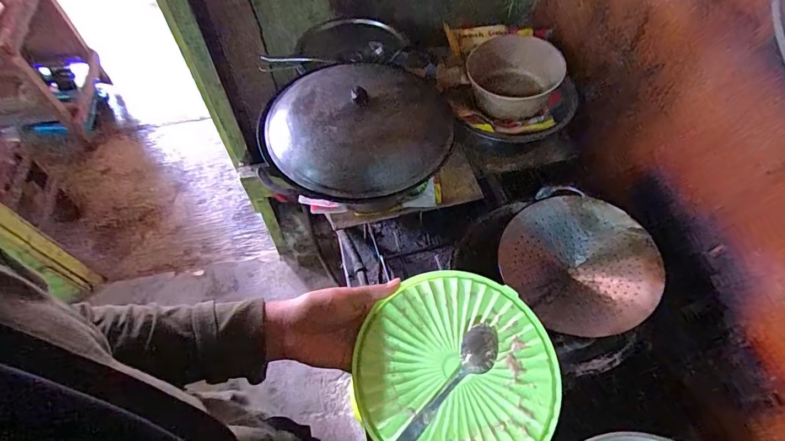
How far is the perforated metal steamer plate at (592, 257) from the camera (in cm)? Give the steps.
Edge pixels: (498, 266), (664, 266)
Real span ~ 28.6 cm
Apparent span = 664 - 498 = 166 px
Focal length ~ 410 px
Distance = focal length * real span / apparent span = 410 * 28.6 / 166 = 70.6 cm
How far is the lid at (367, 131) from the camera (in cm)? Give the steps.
Edge pixels: (257, 131), (454, 131)
Real span ~ 32.2 cm
Apparent span = 454 - 257 = 197 px
Distance = focal length * real span / apparent span = 410 * 32.2 / 197 = 67.0 cm
